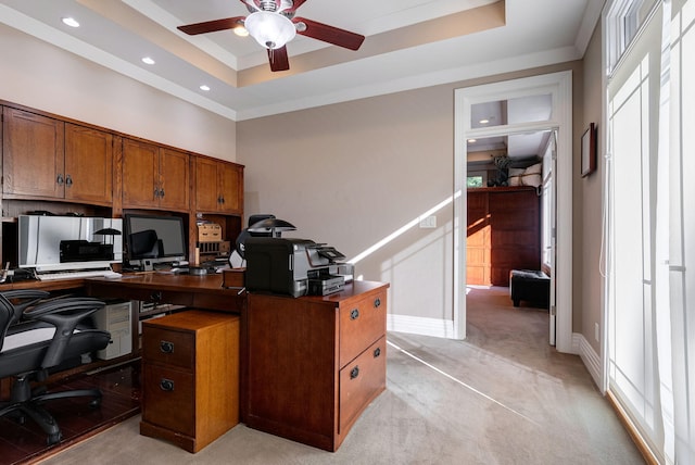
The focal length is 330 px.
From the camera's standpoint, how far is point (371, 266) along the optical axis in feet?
12.8

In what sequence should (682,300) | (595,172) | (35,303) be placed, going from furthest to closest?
(595,172)
(35,303)
(682,300)

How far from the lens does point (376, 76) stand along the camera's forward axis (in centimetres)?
368

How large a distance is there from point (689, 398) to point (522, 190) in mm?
6281

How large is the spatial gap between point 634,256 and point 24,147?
4.12m

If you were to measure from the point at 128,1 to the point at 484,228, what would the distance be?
6.70m

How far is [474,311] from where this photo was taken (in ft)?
15.8

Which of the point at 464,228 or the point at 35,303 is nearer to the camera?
the point at 35,303

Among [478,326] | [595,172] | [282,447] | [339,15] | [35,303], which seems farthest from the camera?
[478,326]

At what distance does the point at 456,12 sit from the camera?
292cm

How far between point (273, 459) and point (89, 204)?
2.69m

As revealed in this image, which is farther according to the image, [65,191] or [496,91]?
[496,91]

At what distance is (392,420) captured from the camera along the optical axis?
193 centimetres

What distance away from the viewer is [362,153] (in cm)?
397

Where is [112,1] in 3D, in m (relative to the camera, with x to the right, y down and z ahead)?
(-1.91, -1.88, 2.69)

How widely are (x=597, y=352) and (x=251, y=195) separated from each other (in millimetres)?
4150

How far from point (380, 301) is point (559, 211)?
2110mm

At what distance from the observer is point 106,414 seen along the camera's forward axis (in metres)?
1.98

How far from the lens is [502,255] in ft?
22.9

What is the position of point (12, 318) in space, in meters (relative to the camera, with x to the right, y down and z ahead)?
(-1.60, 0.41, 1.58)

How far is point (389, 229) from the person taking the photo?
12.5ft

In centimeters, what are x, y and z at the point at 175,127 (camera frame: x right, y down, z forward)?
(-205, -125, 395)
